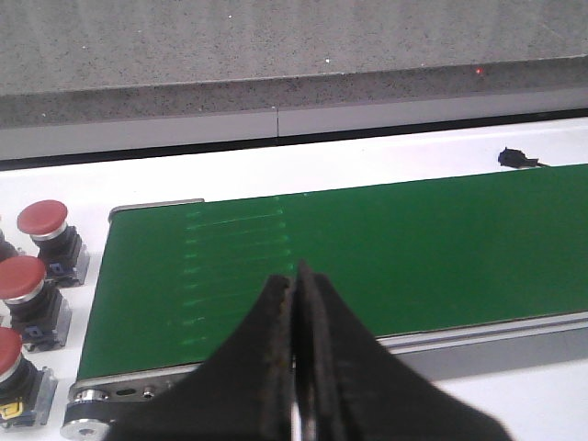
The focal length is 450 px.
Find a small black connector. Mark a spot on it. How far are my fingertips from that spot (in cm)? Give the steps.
Where the fingertips would meet: pixel (293, 330), depth ≈ 11.6 cm
Small black connector: pixel (509, 158), depth ≈ 53.9 cm
Ahead = object depth − fingertip depth = 53.9 − 11.6 = 42.3 cm
Right of the fingertips ≈ 25.4 cm
Down from the fingertips ≈ -8.4 cm
Straight-line distance = √(ahead² + right² + down²) = √(42.3² + 25.4² + (-8.4)²) = 50.1 cm
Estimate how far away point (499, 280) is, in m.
0.331
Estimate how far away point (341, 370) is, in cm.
6.9
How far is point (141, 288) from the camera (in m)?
0.326
